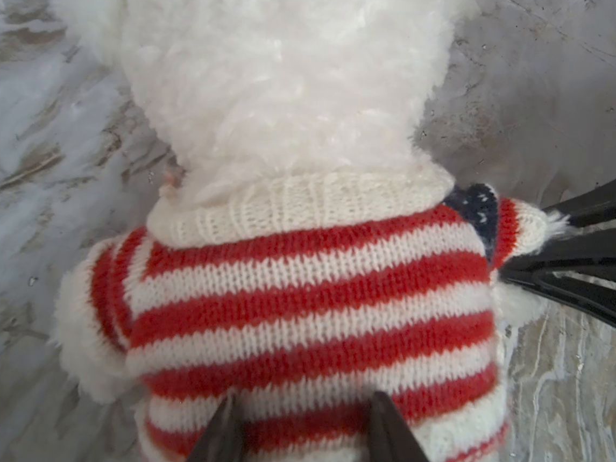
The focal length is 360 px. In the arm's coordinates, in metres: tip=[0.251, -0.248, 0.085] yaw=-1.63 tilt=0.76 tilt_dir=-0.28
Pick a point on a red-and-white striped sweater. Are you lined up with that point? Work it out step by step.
Red-and-white striped sweater: at (297, 292)
Going straight down, the gripper lands at: (301, 422)
Offset right in the picture ≈ -0.003 m
Offset up in the picture ≈ 0.030 m
Picture right, in the arm's axes = (cos(yaw), sin(yaw)) = (cos(-1.63), sin(-1.63)) = (-0.059, -0.998)
Picture up, in the arm's axes = (-sin(yaw), cos(yaw)) = (0.998, -0.059)
Move = offset right × picture right + offset up × picture up = -0.003 × (-0.059, -0.998) + 0.030 × (0.998, -0.059) = (0.030, 0.001) m
Goal = tip + move = (0.251, -0.248) + (0.030, 0.001) = (0.281, -0.247) m
Distance to move = √(0.030² + 0.001²) = 0.030 m
Lined up (within 0.02 m)? 0.030 ≥ 0.02, so no
